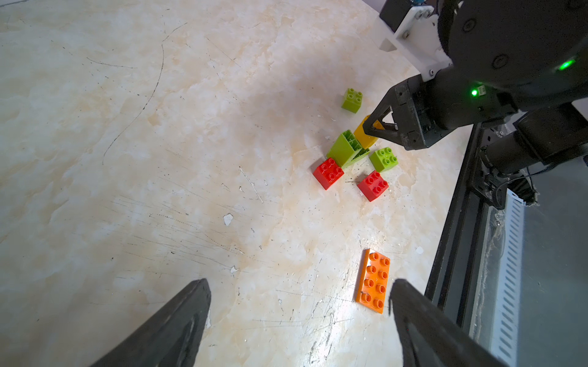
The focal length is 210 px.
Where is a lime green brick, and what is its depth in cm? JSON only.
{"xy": [346, 148], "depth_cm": 29.4}
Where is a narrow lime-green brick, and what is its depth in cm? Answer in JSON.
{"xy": [382, 158], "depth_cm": 33.3}
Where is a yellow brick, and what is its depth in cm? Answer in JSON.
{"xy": [366, 140], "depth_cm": 31.2}
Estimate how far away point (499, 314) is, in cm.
28.6
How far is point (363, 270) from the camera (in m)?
0.266
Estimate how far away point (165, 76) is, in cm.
31.5
